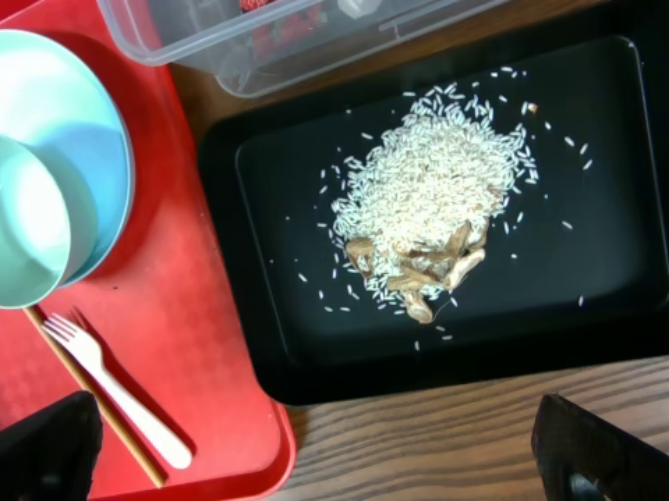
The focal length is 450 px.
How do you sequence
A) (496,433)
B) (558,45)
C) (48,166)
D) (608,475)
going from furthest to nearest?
(496,433) → (48,166) → (558,45) → (608,475)

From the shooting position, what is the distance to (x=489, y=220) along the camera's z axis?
11.25 inches

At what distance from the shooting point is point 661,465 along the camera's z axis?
0.215 feet

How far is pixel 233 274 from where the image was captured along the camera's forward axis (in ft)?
0.95

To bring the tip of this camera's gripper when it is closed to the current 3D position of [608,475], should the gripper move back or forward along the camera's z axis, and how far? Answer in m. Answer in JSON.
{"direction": "back", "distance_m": 0.022}

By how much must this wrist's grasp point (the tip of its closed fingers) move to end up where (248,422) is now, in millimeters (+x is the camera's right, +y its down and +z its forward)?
(-61, 96, 246)

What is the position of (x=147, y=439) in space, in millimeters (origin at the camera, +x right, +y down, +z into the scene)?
(-152, 154, 360)

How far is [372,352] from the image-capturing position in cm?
31.5

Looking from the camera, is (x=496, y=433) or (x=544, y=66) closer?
(x=544, y=66)

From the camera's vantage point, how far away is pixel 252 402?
1.106ft

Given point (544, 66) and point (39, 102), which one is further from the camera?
point (39, 102)

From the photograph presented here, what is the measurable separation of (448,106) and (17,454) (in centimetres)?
27.0

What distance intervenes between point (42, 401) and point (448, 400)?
0.33 metres

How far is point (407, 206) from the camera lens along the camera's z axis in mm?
287

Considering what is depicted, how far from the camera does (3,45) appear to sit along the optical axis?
30.5 cm

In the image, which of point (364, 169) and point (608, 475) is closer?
point (608, 475)

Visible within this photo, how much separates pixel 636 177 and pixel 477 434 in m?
0.19

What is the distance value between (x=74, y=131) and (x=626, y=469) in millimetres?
361

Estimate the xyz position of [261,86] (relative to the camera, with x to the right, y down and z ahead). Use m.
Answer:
(-0.048, -0.107, 0.292)

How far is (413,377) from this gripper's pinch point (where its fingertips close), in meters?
0.21

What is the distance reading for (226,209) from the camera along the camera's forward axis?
29.4 cm

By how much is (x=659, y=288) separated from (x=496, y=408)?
12.4cm

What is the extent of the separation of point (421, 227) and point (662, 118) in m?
0.14

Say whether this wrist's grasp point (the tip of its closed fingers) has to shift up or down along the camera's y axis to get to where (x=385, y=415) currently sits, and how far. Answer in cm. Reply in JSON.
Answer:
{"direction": "down", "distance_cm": 8.2}

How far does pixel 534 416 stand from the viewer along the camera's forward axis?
11.96 inches

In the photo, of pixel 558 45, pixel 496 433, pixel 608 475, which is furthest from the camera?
pixel 496 433

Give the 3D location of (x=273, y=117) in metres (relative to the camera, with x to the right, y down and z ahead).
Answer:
(-0.038, -0.083, 0.282)
